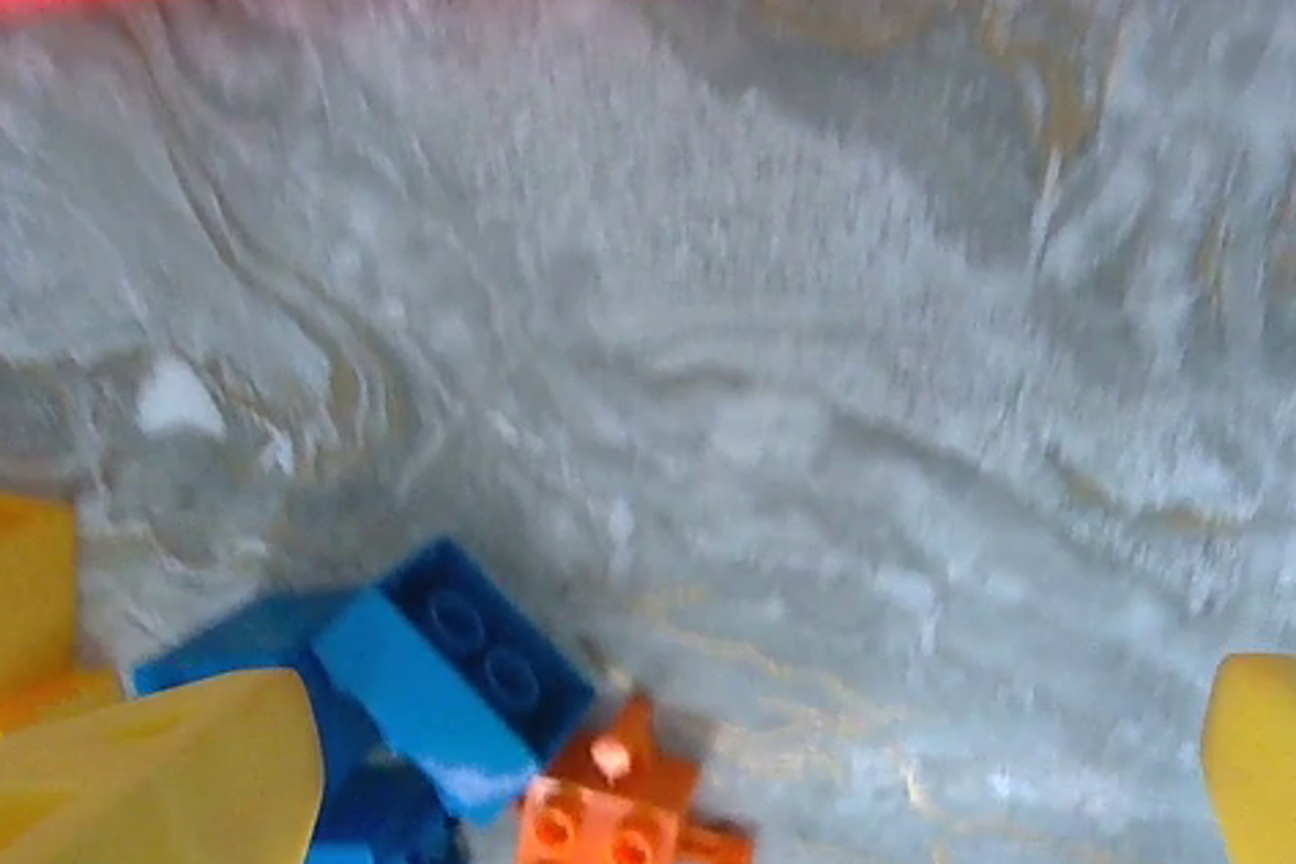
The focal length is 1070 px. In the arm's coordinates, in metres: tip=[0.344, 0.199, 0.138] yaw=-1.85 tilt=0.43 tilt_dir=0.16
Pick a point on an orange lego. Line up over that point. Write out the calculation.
Orange lego: at (611, 827)
Going straight down, the gripper lands at: (874, 458)
Error right in the picture ≈ -0.051 m
Error up in the picture ≈ -0.071 m
Picture right, in the arm's axes = (cos(yaw), sin(yaw)) = (cos(-1.85), sin(-1.85)) = (-0.276, -0.961)
Picture up, in the arm's axes = (-sin(yaw), cos(yaw)) = (0.961, -0.276)
Move = error right × picture right + error up × picture up = -0.051 × (-0.276, -0.961) + (-0.071) × (0.961, -0.276) = (-0.054, 0.069) m
Goal = tip + move = (0.344, 0.199) + (-0.054, 0.069) = (0.290, 0.268) m
Length of the move = √((-0.054)² + 0.069²) = 0.088 m
Lined up already (within 0.02 m)? 0.088 ≥ 0.02, so no
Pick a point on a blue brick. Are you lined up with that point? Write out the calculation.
Blue brick: at (463, 684)
Going straight down, the gripper lands at: (874, 458)
Error right in the picture ≈ -0.074 m
Error up in the picture ≈ -0.038 m
Picture right, in the arm's axes = (cos(yaw), sin(yaw)) = (cos(-1.85), sin(-1.85)) = (-0.276, -0.961)
Picture up, in the arm's axes = (-sin(yaw), cos(yaw)) = (0.961, -0.276)
Move = error right × picture right + error up × picture up = -0.074 × (-0.276, -0.961) + (-0.038) × (0.961, -0.276) = (-0.016, 0.082) m
Goal = tip + move = (0.344, 0.199) + (-0.016, 0.082) = (0.328, 0.281) m
Length of the move = √((-0.016)² + 0.082²) = 0.084 m
Lined up (within 0.02 m)? 0.084 ≥ 0.02, so no
